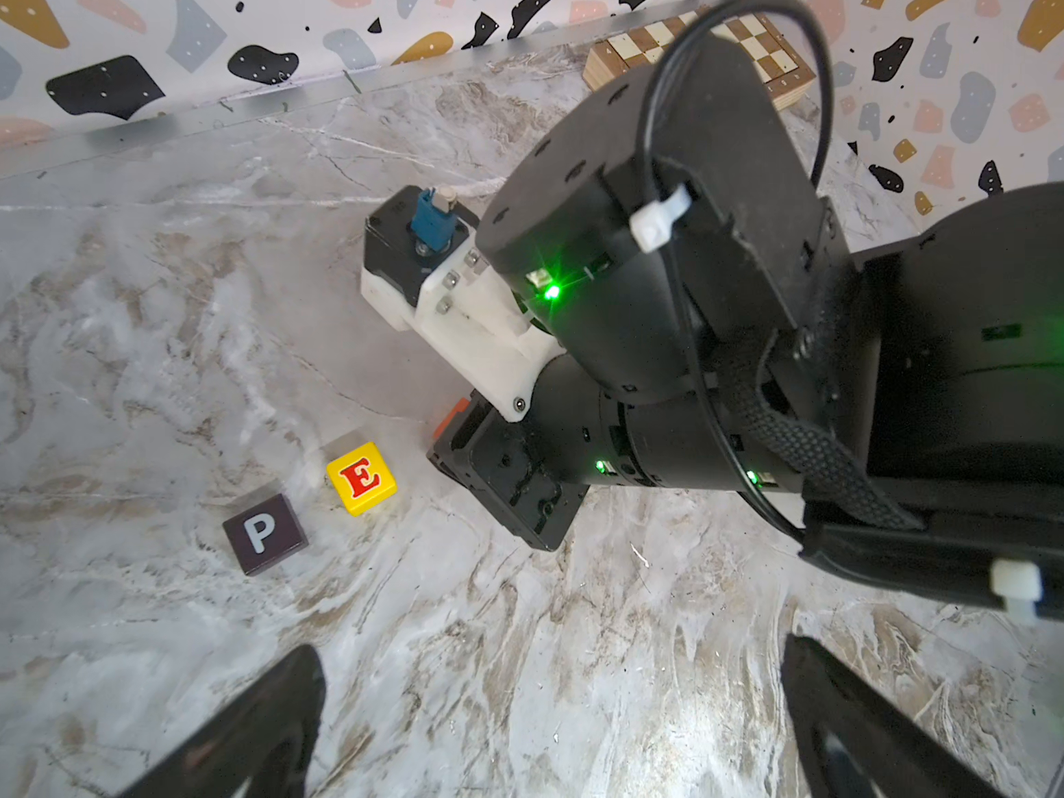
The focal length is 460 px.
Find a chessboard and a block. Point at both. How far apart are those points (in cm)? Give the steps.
Chessboard: pixel (635, 48), depth ≈ 42.8 cm
Block: pixel (361, 477), depth ≈ 25.9 cm
Offset in the image plane ≈ 39.1 cm
Depth offset = 42.8 - 25.9 = 16.9 cm
Straight-line distance = √(offset in the image plane² + depth offset²) = √(39.1² + 16.9²) = 42.6 cm
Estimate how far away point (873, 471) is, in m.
0.115
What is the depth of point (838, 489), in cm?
10.9
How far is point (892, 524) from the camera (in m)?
0.104
